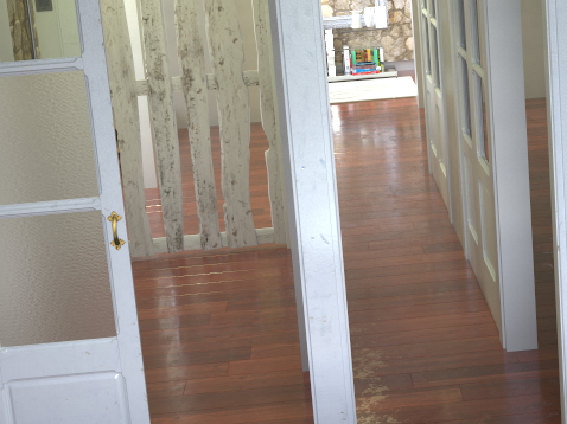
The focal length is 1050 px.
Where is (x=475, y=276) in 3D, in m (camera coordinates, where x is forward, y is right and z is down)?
(5.52, 1.00, 0.34)

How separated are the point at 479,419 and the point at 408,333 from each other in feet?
2.86

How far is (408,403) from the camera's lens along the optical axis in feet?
14.2

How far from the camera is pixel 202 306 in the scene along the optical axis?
18.2 ft

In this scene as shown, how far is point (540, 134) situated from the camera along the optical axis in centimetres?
823

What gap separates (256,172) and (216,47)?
2118 millimetres

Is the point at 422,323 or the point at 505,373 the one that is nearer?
the point at 505,373

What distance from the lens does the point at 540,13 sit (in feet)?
30.5

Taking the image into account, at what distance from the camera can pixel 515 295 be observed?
457 cm

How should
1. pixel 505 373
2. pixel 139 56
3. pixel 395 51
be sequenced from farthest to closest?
1. pixel 395 51
2. pixel 139 56
3. pixel 505 373

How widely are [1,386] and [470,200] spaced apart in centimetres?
284

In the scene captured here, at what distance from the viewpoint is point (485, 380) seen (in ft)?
14.5

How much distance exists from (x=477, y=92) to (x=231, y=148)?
1754mm

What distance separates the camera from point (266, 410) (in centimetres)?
440

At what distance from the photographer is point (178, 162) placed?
6163 millimetres

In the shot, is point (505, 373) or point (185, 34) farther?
point (185, 34)

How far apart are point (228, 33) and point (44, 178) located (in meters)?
2.86

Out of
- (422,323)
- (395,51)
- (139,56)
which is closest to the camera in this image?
(422,323)

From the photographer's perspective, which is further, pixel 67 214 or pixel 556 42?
pixel 67 214

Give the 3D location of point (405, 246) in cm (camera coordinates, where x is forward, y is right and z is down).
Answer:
(606, 70, 20)

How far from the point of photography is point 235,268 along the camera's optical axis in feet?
19.8

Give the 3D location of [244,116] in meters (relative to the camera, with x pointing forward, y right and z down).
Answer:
(6.07, -0.22, -0.55)

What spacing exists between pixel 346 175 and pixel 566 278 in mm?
4391
